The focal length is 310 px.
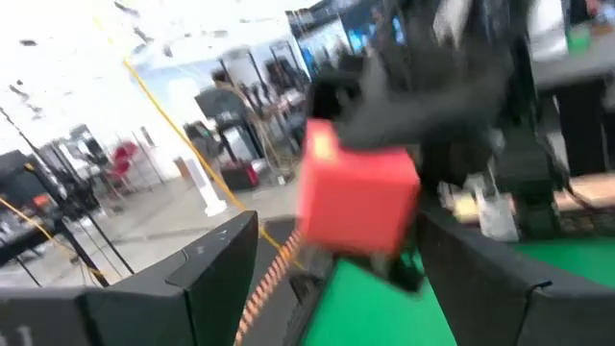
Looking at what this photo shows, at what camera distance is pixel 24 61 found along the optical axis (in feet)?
12.517

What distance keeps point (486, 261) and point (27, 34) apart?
17.709 feet

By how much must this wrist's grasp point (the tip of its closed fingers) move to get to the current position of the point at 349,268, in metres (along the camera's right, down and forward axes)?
(0.067, 0.165, 0.508)

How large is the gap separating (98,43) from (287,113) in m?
2.766

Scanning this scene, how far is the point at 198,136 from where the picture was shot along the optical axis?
4541 mm

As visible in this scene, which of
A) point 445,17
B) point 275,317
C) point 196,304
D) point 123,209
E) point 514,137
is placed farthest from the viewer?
point 123,209

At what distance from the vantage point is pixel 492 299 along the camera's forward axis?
7.0 centimetres

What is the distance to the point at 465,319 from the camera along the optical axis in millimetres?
80

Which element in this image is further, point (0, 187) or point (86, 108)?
point (86, 108)

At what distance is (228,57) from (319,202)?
5017 millimetres

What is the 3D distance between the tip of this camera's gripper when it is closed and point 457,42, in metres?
0.098

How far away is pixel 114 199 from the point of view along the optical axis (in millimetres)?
4695

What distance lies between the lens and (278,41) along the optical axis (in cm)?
465.4

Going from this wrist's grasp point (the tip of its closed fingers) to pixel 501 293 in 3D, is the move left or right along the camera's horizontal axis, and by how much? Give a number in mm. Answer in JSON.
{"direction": "right", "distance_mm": 31}

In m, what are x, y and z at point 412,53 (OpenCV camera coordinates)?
(0.046, -0.055, 0.138)

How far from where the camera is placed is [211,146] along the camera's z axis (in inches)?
180.12

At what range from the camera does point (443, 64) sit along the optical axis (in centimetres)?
13.3

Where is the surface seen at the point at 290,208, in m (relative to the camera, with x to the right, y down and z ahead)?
(-0.203, 0.333, 3.242)

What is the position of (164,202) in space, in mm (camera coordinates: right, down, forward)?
(-2425, 439, 5172)

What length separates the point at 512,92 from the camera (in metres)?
0.250

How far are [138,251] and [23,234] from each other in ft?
5.777

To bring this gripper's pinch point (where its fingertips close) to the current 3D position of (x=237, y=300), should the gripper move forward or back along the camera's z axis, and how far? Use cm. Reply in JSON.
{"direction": "back", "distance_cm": 2.4}

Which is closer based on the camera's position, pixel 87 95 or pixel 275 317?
pixel 275 317

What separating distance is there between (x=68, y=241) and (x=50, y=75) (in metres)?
2.915

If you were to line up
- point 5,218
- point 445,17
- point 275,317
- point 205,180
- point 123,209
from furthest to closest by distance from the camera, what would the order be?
point 123,209 > point 205,180 > point 5,218 > point 275,317 > point 445,17

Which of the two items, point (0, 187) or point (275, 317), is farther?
point (0, 187)

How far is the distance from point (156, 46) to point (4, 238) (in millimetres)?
3332
